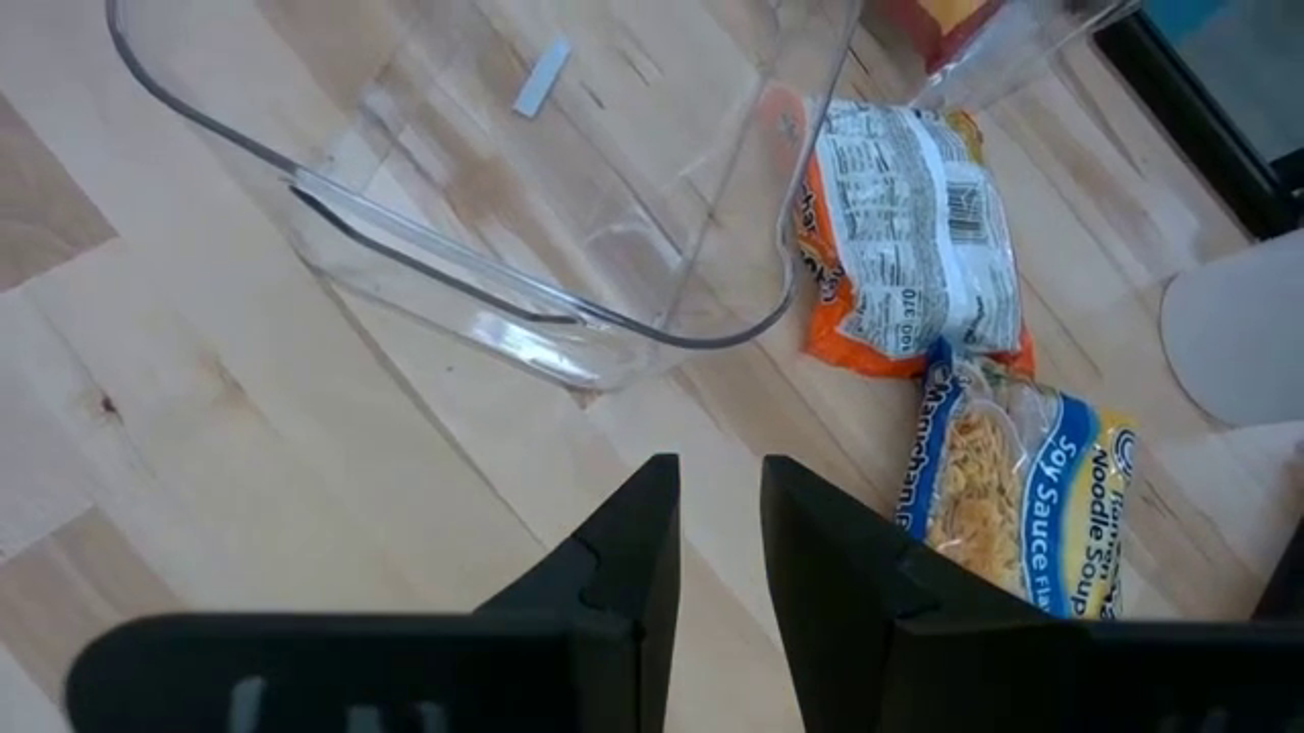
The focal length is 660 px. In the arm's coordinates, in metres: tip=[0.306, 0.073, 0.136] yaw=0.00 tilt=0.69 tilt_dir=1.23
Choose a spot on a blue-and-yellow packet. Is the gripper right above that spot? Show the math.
Blue-and-yellow packet: at (1021, 455)
Going straight down, the gripper lands at: (572, 525)
Offset right in the picture ≈ 0.175 m
Offset up in the picture ≈ 0.028 m
Picture right, in the arm's axes = (cos(yaw), sin(yaw)) = (cos(0.00), sin(0.00)) = (1.000, 0.000)
Picture up, in the arm's axes = (-sin(yaw), cos(yaw)) = (0.000, 1.000)
Move = offset right × picture right + offset up × picture up = 0.175 × (1.000, 0.000) + 0.028 × (0.000, 1.000) = (0.175, 0.028) m
Goal = tip + move = (0.306, 0.073) + (0.175, 0.028) = (0.481, 0.101) m
Length of the move = √(0.175² + 0.028²) = 0.177 m
Lined up (within 0.02 m)? 0.177 ≥ 0.02, so no
